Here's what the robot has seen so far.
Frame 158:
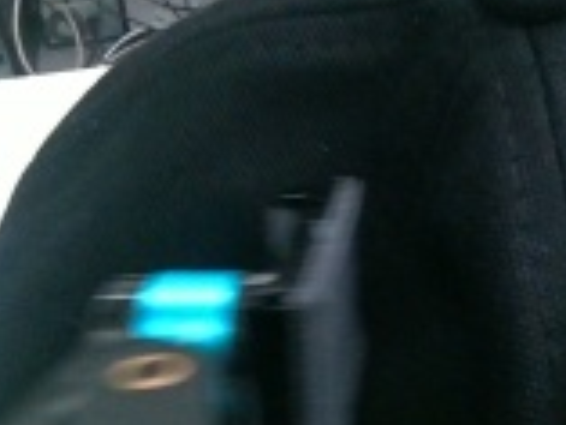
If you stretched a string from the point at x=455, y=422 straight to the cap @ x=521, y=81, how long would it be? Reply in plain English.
The distance from the point at x=455, y=422 to the cap @ x=521, y=81 is 4.2 cm.
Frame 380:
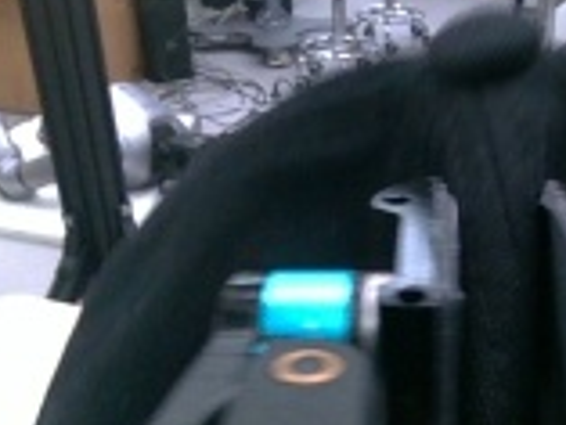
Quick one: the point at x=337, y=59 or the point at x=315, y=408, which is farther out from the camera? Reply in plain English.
From the camera's viewpoint, the farther of the point at x=315, y=408 and the point at x=337, y=59 is the point at x=337, y=59.
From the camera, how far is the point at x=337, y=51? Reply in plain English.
The camera is separated from the point at x=337, y=51 by 330.6 cm.
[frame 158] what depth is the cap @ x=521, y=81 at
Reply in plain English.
Seen from the camera, the cap @ x=521, y=81 lies at a depth of 9.2 cm.
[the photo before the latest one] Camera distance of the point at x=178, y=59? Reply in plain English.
Seen from the camera, the point at x=178, y=59 lies at a depth of 11.4 cm.
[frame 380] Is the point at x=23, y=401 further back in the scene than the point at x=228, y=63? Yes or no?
no
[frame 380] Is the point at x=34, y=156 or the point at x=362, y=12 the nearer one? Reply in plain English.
Depth-wise, of the point at x=34, y=156 and the point at x=362, y=12, the nearer is the point at x=34, y=156.
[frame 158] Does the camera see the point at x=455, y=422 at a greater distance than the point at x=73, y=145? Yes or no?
no
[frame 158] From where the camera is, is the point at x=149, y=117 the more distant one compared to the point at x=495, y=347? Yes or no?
yes
